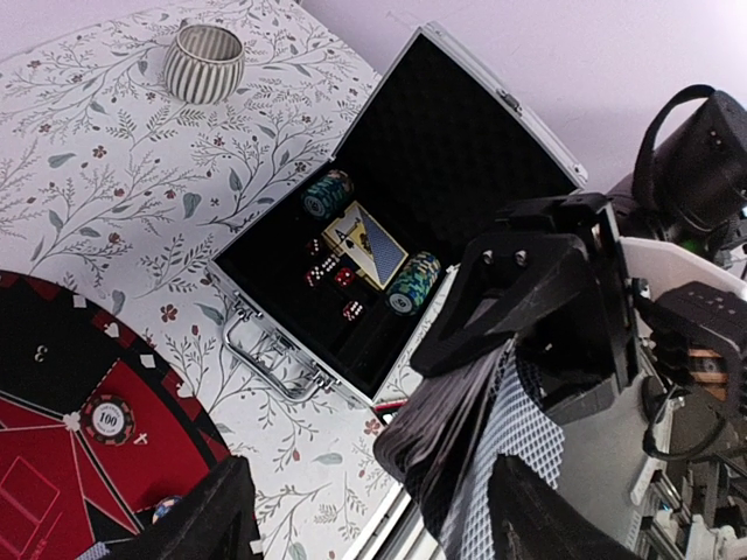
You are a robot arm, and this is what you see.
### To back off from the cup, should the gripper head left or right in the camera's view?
right

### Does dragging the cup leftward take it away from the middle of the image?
yes

